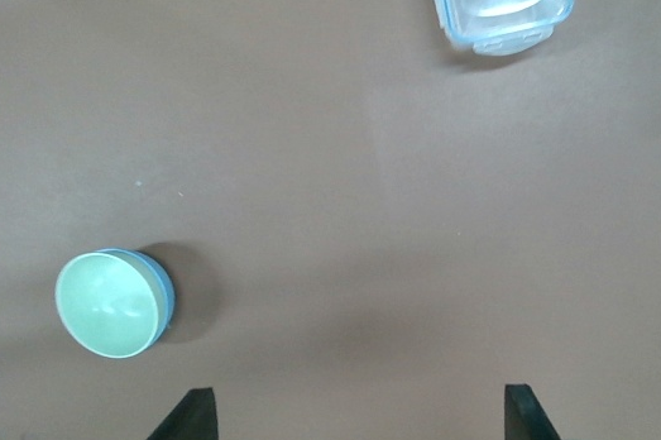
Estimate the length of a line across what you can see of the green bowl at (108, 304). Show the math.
True span ≈ 13.6 cm
Opposite edges: (74, 339), (153, 260)
Apparent span = √((153 - 74)² + (339 - 260)²) = 112 px
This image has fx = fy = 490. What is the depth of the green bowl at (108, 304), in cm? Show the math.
Distance from the camera = focal length · true span / apparent span = 490 · 13.6 / 112 = 59.5 cm
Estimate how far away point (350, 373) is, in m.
0.635
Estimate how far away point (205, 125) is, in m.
0.619
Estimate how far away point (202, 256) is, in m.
0.640
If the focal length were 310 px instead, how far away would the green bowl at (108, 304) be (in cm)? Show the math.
Distance from the camera = focal length · true span / apparent span = 310 · 13.6 / 112 = 37.6 cm
